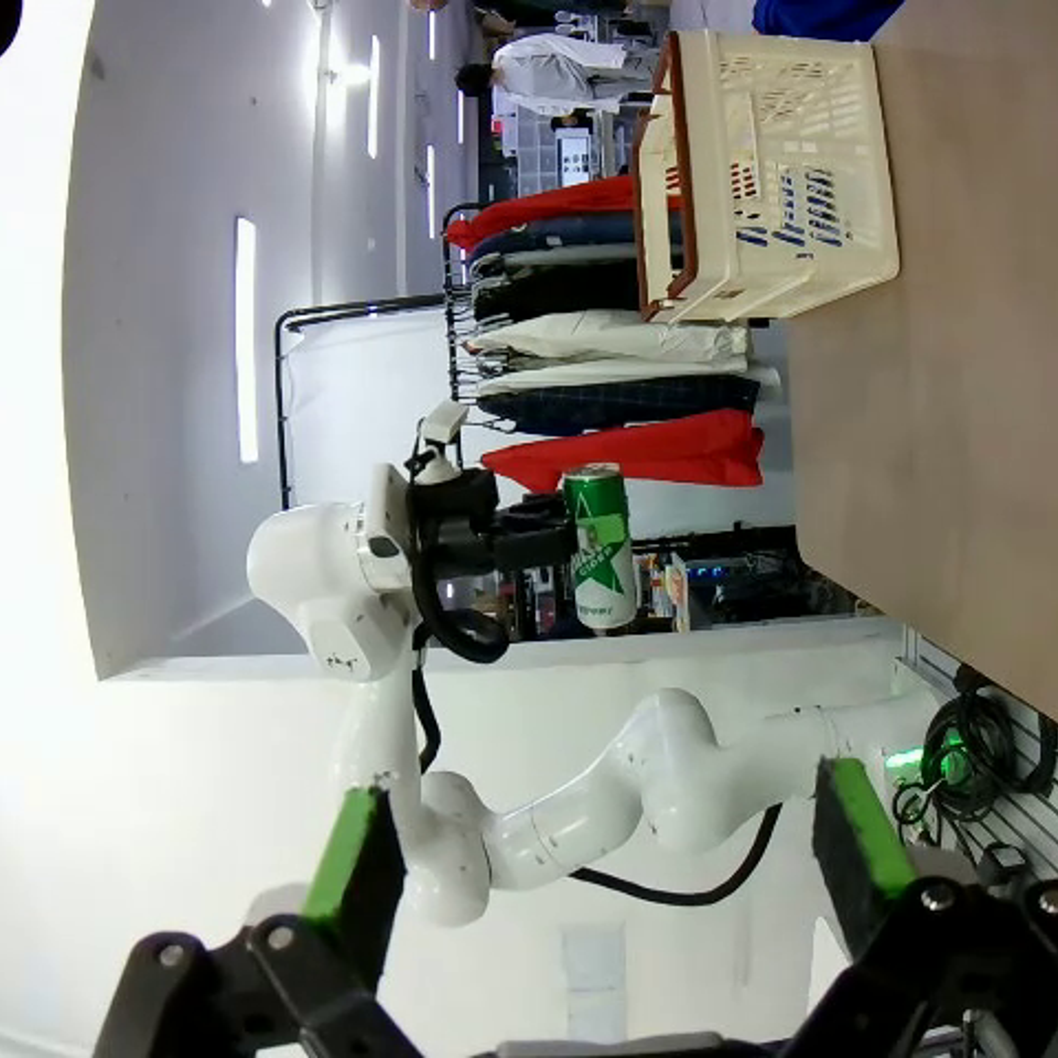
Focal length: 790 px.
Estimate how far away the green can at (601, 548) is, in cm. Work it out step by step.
Physical size ≈ 4.7 cm
Endpoints: (575, 552), (632, 545)
Apparent size = √((632 − 575)² + (552 − 545)²) = 57 px
Depth = focal length × physical size / apparent size = 790 × 4.7 / 57 = 65.1 cm
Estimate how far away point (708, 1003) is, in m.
2.003
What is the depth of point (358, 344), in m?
2.801
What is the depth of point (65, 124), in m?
1.683
